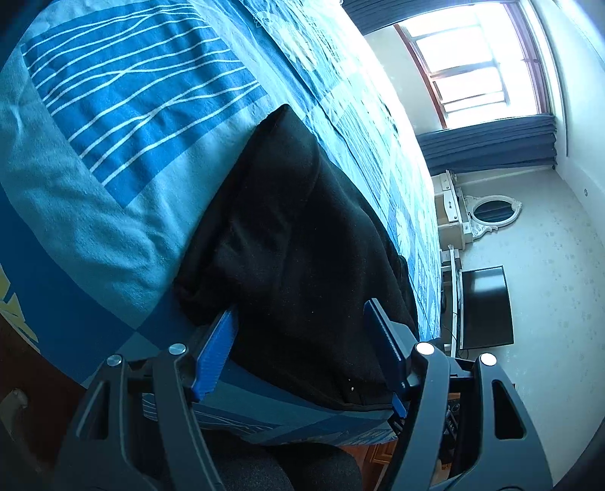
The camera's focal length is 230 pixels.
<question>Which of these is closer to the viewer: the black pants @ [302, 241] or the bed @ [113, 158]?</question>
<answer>bed</answer>
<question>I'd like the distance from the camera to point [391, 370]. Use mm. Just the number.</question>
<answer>76</answer>
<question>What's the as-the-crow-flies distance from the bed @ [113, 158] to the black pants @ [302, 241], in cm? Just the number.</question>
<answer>11.5</answer>
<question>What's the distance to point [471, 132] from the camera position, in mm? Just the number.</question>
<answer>2185</answer>
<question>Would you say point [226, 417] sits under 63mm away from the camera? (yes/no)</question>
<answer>No.</answer>
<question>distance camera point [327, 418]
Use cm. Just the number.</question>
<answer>20.1</answer>
